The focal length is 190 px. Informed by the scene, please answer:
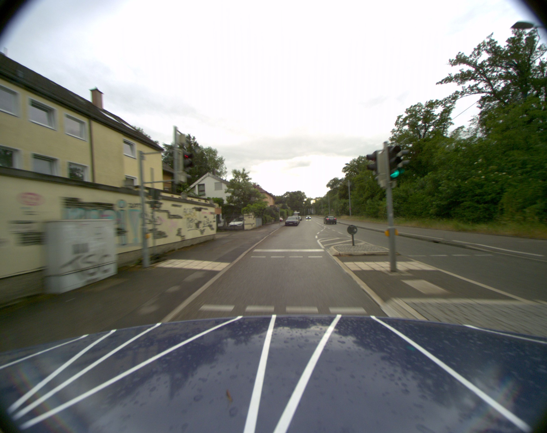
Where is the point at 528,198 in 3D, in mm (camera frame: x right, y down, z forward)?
(13109, -1025, 9936)

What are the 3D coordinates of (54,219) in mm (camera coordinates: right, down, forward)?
(-4625, 13, 4044)

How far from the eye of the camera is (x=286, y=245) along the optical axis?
11050 mm

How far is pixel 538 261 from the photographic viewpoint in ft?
19.3

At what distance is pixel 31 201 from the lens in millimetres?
3718

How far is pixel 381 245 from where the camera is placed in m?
9.98

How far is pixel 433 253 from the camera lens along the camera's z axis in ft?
25.8

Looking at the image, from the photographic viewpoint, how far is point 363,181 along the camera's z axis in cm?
4051

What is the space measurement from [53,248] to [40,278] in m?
0.69

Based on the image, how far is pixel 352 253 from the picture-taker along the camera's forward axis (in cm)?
737

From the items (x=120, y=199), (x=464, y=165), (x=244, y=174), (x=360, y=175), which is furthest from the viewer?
(x=360, y=175)

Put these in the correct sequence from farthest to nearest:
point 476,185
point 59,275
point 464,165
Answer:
point 464,165 → point 476,185 → point 59,275

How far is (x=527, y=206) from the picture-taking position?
9.90 m

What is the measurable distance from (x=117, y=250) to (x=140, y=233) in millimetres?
776

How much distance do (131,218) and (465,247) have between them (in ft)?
42.3

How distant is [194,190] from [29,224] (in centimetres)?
3173

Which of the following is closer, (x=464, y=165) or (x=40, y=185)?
(x=40, y=185)

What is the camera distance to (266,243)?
11692 mm

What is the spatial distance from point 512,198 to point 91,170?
2440cm

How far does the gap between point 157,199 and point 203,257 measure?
107 inches

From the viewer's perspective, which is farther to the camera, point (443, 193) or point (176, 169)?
point (443, 193)

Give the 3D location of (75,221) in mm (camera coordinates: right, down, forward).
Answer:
(-4559, 66, 4392)

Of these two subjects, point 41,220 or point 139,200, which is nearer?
point 41,220
